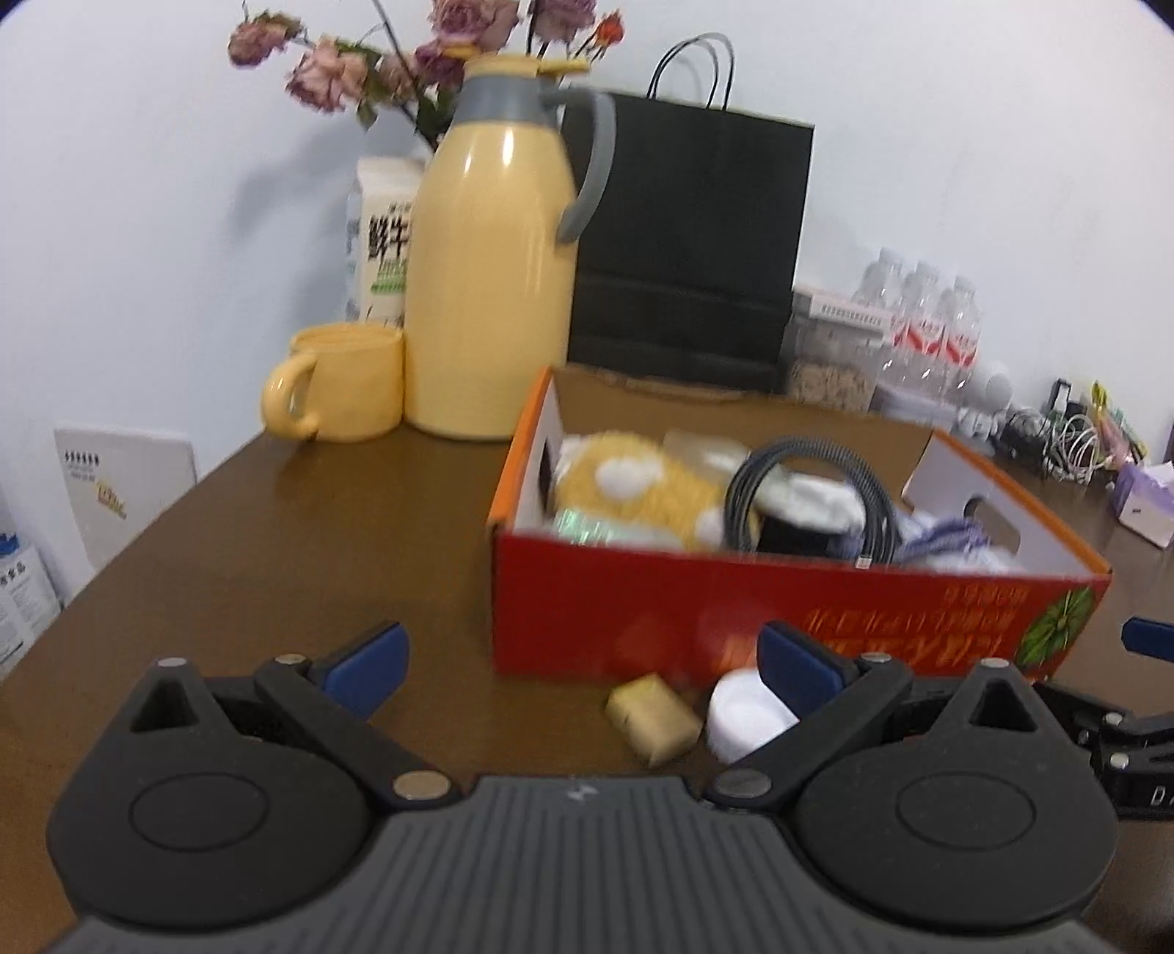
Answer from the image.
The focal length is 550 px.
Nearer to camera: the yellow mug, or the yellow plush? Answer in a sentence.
It's the yellow plush.
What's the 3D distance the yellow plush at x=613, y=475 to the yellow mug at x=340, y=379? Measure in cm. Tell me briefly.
Close to 25.1 centimeters.
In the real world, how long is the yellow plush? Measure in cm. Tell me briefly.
7.8 centimeters.
